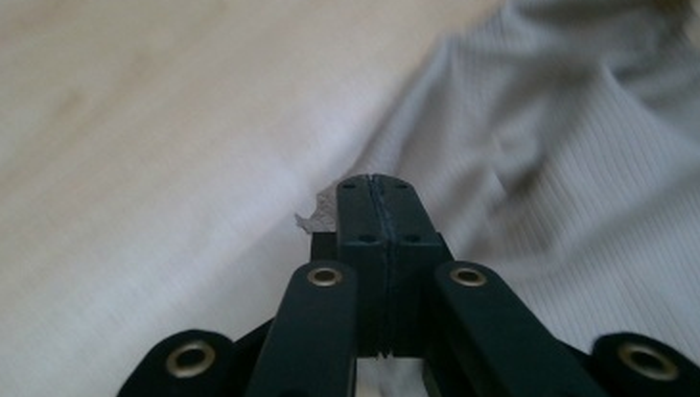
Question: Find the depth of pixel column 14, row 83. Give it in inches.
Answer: 7.2 inches

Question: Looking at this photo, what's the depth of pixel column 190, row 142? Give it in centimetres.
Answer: 17.7 centimetres

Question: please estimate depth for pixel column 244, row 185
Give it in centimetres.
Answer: 17.1 centimetres

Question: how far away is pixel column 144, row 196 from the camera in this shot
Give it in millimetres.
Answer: 166 millimetres

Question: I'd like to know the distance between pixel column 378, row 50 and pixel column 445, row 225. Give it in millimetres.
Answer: 95 millimetres

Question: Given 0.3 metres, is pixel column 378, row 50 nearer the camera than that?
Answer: yes

